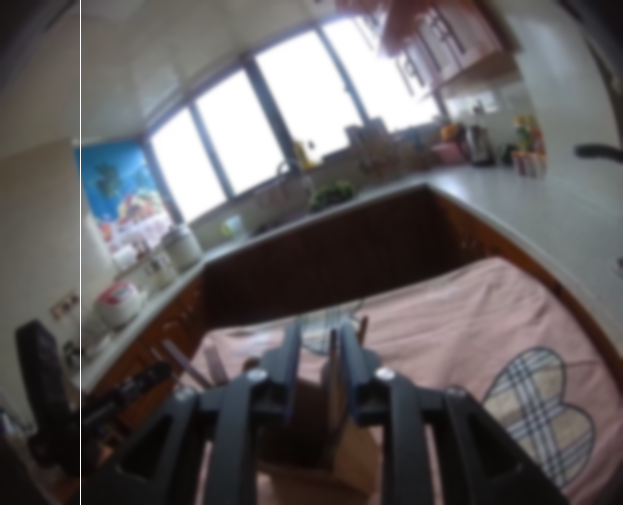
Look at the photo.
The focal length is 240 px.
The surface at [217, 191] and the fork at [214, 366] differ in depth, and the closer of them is the fork at [214, 366].
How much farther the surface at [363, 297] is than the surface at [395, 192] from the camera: 29 centimetres.
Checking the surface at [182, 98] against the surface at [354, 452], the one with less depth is the surface at [354, 452].
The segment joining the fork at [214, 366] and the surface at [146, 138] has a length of 270 centimetres.
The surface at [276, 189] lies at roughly 171 centimetres from the camera.
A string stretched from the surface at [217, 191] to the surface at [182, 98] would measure 106 centimetres.
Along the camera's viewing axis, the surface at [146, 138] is 177 centimetres out.
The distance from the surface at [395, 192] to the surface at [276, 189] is 95 centimetres.
